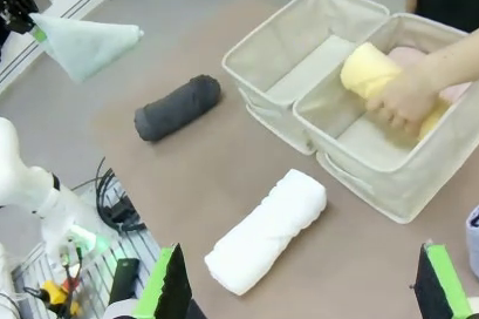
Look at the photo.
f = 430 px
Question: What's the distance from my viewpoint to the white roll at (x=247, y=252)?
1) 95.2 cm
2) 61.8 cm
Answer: 2)

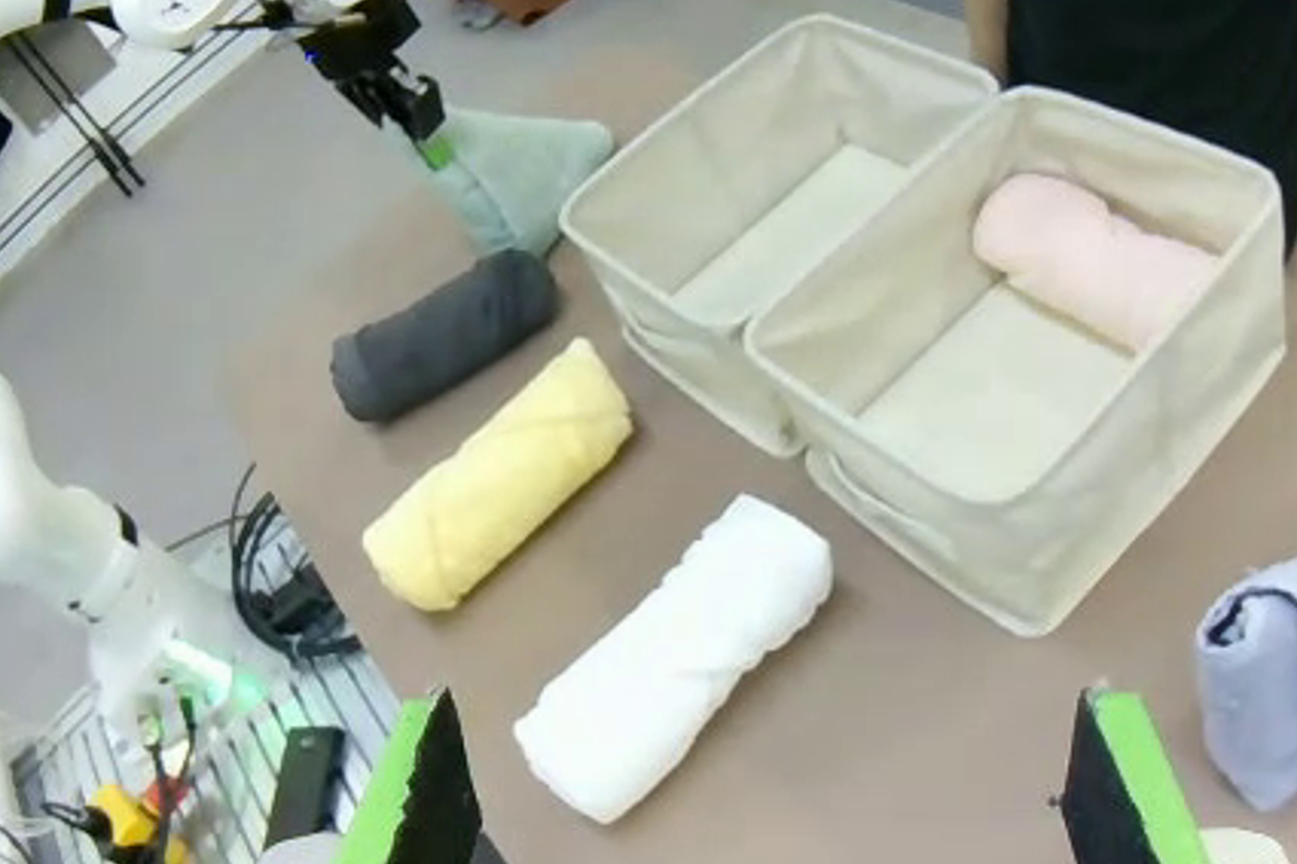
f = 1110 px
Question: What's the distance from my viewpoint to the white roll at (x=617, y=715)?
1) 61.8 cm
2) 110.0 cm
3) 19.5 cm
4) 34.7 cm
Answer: 1)

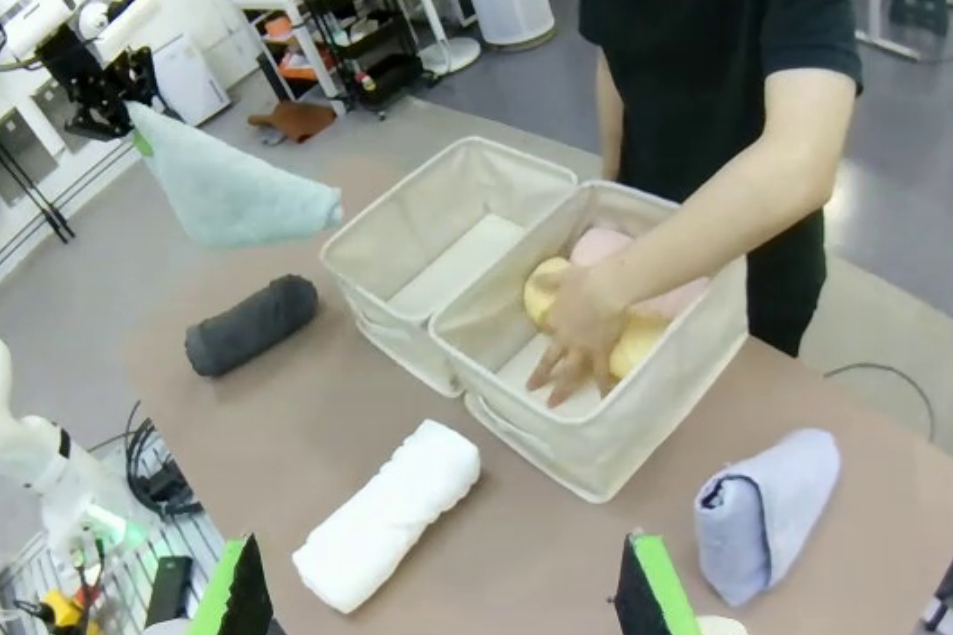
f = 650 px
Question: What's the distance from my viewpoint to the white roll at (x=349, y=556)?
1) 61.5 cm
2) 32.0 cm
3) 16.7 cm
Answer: 1)

